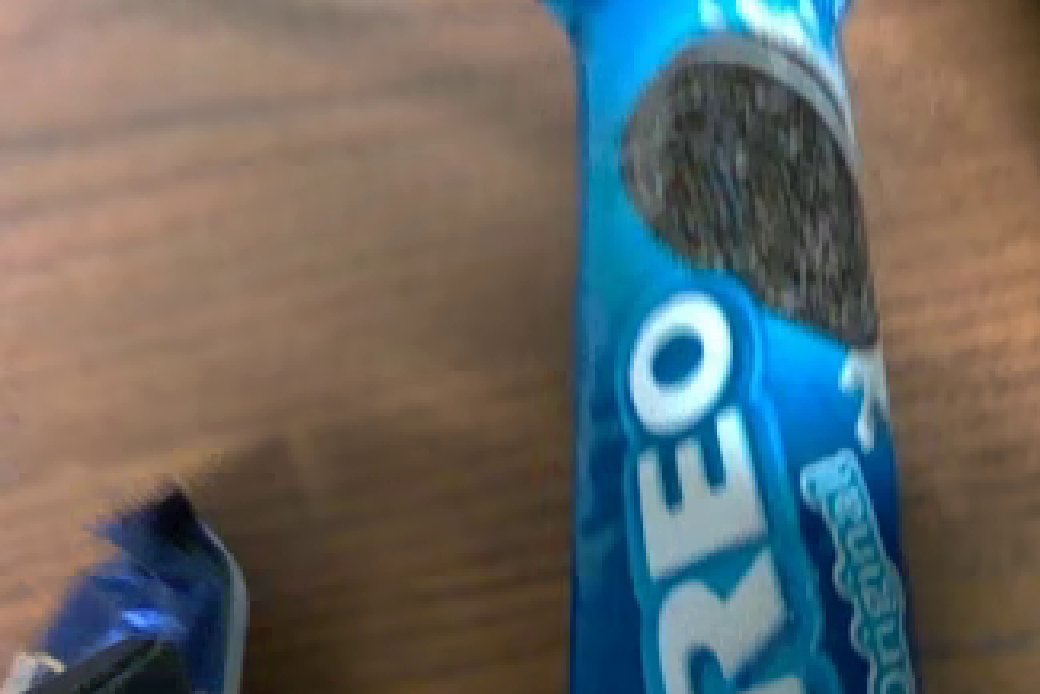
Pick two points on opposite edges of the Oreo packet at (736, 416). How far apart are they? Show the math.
Physical size ≈ 3.9 cm
Opposite edges: (577, 421), (884, 412)
Apparent size = √((884 - 577)² + (421 - 412)²) = 307 px
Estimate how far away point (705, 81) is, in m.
0.143
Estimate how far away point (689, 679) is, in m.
0.112
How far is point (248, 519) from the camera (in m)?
0.169
